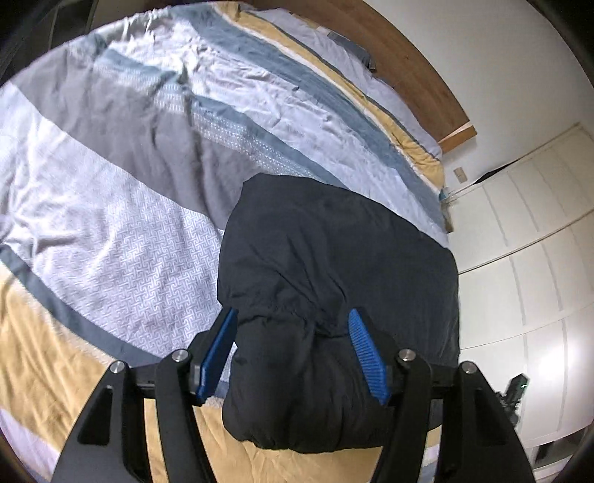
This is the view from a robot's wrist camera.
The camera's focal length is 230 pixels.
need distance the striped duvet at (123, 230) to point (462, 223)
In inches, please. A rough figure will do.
Around 83 in
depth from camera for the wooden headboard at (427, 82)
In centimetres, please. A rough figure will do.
Around 100 cm
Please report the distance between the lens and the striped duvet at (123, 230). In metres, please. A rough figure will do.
Around 0.21 m
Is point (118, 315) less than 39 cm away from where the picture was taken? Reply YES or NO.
YES
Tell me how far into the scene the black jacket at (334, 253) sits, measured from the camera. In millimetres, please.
Around 241 mm
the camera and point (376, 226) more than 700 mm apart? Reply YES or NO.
NO
